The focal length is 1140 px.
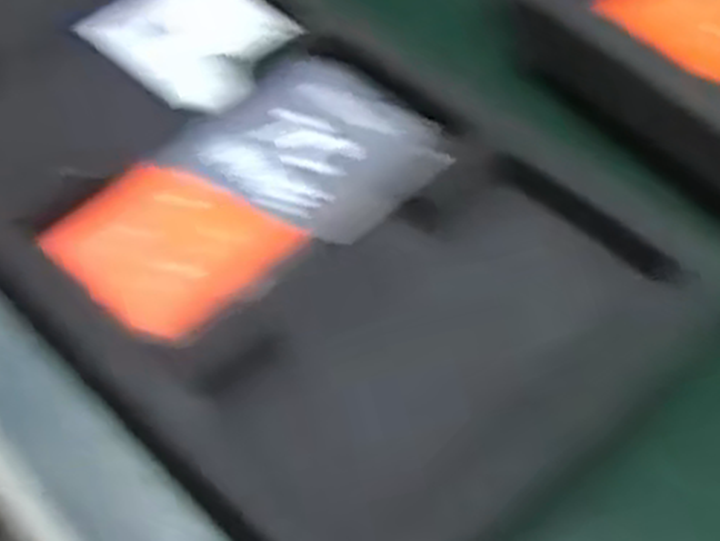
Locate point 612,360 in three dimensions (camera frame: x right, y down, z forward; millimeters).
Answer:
(96, 34, 437)

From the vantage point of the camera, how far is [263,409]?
438 millimetres

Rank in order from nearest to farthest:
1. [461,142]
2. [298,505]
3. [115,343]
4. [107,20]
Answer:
[298,505], [115,343], [461,142], [107,20]

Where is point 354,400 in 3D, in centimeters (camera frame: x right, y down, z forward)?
(-0.2, 5.0, 43.9)

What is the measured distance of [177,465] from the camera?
43.0 centimetres

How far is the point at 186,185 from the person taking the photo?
0.51 metres

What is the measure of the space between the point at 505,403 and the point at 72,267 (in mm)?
193

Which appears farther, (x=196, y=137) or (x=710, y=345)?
(x=196, y=137)

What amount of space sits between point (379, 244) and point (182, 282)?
87 mm

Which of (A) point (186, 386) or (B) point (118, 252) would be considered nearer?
(A) point (186, 386)

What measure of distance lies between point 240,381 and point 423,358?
0.239 feet

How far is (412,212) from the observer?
0.51m

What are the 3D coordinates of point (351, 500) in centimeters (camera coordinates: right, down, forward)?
(-0.3, 8.2, 40.9)

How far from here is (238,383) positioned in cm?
44.7

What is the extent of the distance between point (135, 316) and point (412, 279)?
0.384ft

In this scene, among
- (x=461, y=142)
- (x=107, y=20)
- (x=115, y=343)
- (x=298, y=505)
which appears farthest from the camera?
(x=107, y=20)

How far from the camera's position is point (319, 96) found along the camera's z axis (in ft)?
1.77

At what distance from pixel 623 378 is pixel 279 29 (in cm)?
26.1

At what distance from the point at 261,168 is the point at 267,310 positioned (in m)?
0.08

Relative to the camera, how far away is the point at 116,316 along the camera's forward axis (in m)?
0.47

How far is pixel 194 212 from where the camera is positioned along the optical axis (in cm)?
50.4

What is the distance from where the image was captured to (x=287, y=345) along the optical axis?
46.2 centimetres

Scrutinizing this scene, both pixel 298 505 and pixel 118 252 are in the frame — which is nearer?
pixel 298 505
